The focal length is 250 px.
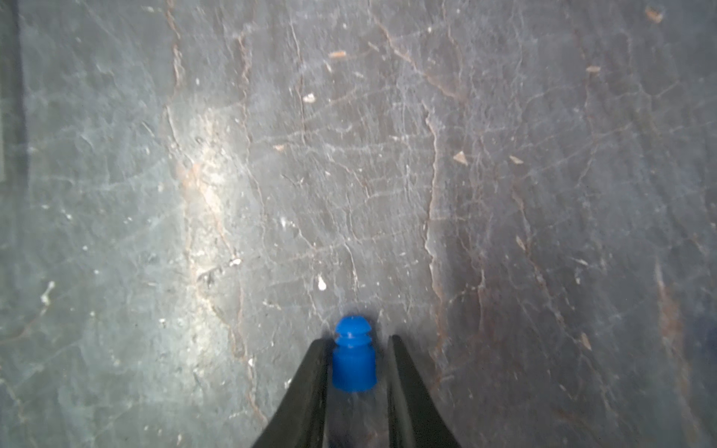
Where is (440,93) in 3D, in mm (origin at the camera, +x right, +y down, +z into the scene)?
(38, -50, 109)

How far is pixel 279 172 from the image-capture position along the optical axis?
103 millimetres

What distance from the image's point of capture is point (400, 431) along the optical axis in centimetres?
8.3

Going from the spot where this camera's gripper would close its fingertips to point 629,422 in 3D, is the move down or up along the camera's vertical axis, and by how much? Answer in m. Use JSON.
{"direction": "down", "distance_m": 0.030}

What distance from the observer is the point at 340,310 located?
3.99 inches

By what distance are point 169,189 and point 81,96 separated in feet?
0.16

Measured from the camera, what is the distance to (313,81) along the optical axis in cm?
10.6

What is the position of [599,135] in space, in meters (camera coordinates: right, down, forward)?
(0.111, -0.034, 0.112)

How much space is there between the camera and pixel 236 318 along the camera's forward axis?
99 mm

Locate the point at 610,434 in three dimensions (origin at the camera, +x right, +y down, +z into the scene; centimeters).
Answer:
(10.8, 8.5, 10.5)

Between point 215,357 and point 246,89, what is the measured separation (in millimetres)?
101

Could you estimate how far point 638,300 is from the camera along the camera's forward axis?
109 mm

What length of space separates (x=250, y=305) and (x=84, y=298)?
0.205 ft

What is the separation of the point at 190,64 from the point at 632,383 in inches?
8.84

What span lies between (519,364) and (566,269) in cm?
4.3

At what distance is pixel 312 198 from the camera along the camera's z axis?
0.338 ft

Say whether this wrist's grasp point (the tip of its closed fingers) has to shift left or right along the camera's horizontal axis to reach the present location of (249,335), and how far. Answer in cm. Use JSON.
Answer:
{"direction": "left", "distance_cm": 4.1}

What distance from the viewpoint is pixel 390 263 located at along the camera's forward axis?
0.340ft

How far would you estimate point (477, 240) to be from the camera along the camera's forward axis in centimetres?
10.6

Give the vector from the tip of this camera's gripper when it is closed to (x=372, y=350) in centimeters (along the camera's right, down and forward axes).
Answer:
(0.7, -0.3, 0.0)

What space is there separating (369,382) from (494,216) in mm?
80

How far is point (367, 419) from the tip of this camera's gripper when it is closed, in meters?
0.03
